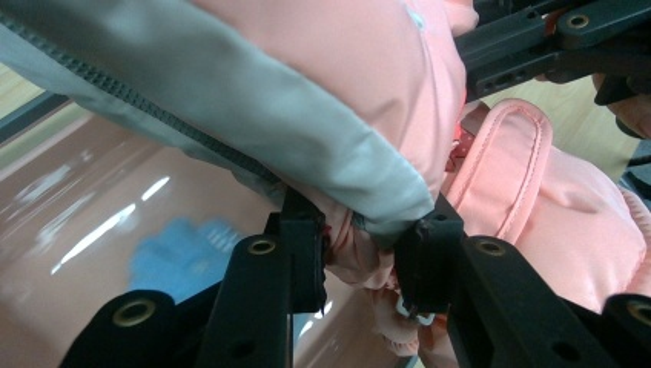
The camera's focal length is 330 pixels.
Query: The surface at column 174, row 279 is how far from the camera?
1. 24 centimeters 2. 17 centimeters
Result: 1. 24 centimeters
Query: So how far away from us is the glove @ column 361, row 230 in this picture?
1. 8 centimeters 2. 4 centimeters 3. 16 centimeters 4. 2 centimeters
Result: 1. 8 centimeters
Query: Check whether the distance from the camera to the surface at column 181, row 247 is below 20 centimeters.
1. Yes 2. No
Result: 2. No
